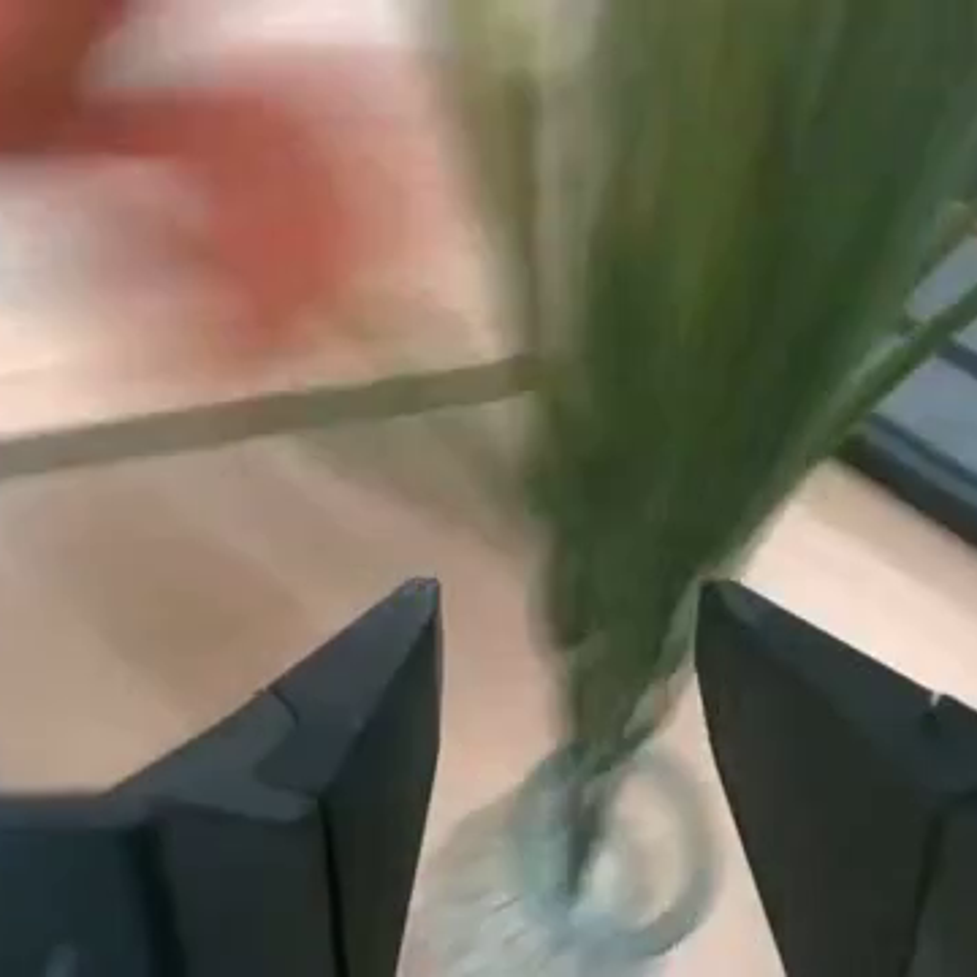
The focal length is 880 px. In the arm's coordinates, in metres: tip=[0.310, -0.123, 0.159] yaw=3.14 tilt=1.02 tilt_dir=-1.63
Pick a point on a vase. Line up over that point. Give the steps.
Vase: at (500, 918)
Going straight down, the gripper lands at: (461, 932)
Offset right in the picture ≈ 0.011 m
Offset up in the picture ≈ 0.004 m
Picture right, in the arm's axes = (cos(yaw), sin(yaw)) = (cos(3.14), sin(3.14)) = (-1.000, 0.002)
Picture up, in the arm's axes = (-sin(yaw), cos(yaw)) = (-0.002, -1.000)
Move = offset right × picture right + offset up × picture up = 0.011 × (-1.000, 0.002) + 0.004 × (-0.002, -1.000) = (-0.011, -0.004) m
Goal = tip + move = (0.310, -0.123) + (-0.011, -0.004) = (0.299, -0.127) m
Distance to move = √((-0.011)² + (-0.004)²) = 0.012 m
Lined up before the move (within 0.02 m)? 0.012 < 0.02, so yes
